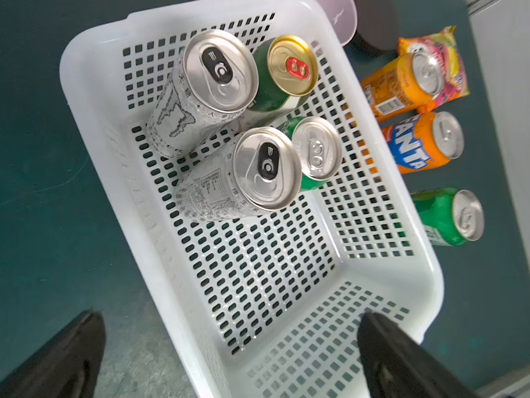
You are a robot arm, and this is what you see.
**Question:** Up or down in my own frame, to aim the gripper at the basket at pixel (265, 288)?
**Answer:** Shift down.

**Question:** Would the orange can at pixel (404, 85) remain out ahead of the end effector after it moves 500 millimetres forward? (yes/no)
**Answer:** No.

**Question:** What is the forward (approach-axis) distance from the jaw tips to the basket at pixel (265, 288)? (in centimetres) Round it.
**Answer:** The basket at pixel (265, 288) is 16 centimetres ahead.

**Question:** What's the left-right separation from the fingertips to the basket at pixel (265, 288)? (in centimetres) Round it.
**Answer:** It comes to 4 centimetres to the right.

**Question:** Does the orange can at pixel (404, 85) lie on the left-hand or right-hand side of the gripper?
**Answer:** right

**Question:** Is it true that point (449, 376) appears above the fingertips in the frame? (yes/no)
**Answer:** No.

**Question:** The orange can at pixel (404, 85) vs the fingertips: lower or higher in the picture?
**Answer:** In the picture, the orange can at pixel (404, 85) appears higher than the fingertips.

